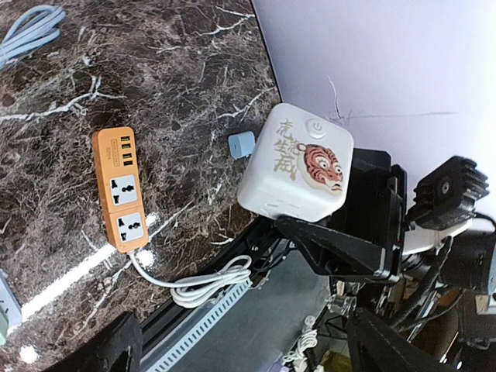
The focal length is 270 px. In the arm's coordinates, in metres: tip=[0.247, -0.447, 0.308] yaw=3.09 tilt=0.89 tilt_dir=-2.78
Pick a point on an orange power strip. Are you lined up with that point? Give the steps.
Orange power strip: at (114, 146)
Going straight down, the gripper lands at: (70, 217)
Offset right in the image: about 0.056 m
Offset up in the image: about 0.084 m
Image right, in the arm's axes = (cos(yaw), sin(yaw)) = (cos(3.09), sin(3.09)) = (-0.999, 0.052)
Image up, in the arm's axes = (-sin(yaw), cos(yaw)) = (-0.052, -0.999)
Move = offset right * image right + offset up * image up = 0.056 * (-0.999, 0.052) + 0.084 * (-0.052, -0.999) = (-0.060, -0.081) m
Target = tip + move = (0.247, -0.447) + (-0.060, -0.081) = (0.187, -0.528) m
Length of the move = sqrt((-0.060)^2 + (-0.081)^2) = 0.101 m
Lined up (within 0.02 m)? 0.101 >= 0.02, so no
